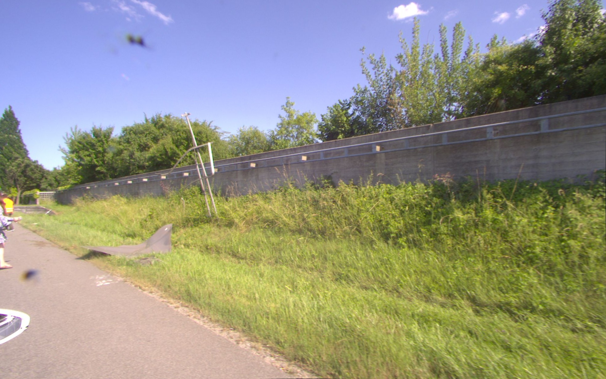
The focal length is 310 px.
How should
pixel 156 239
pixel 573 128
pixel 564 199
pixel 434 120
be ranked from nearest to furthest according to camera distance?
pixel 564 199 < pixel 573 128 < pixel 434 120 < pixel 156 239

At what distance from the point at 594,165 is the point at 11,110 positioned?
6831 centimetres

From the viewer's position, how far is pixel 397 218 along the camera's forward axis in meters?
6.33

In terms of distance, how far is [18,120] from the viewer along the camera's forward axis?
49.2 metres

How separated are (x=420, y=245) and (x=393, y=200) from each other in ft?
4.79

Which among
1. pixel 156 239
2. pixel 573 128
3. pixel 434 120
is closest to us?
pixel 573 128

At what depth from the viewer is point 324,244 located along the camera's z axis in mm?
6896

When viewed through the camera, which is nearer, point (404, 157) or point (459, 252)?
point (459, 252)

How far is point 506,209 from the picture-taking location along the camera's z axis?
543cm

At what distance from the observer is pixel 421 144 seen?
23.4 ft

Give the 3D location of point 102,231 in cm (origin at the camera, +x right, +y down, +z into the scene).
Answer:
(-833, 146, 1286)

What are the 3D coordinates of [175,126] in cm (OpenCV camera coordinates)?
(-906, -470, 2197)

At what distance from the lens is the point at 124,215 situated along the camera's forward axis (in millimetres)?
15070

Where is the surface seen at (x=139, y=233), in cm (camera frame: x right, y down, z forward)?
(-639, 144, 1208)

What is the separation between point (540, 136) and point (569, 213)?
174cm

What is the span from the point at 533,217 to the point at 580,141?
171cm

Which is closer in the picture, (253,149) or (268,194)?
(268,194)

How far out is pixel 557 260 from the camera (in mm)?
4280

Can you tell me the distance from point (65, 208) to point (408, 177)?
31.2 metres

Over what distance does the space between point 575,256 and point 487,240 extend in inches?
43.0

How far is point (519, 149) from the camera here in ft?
19.4

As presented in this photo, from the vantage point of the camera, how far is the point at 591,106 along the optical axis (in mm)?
5219

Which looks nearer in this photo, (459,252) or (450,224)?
(459,252)
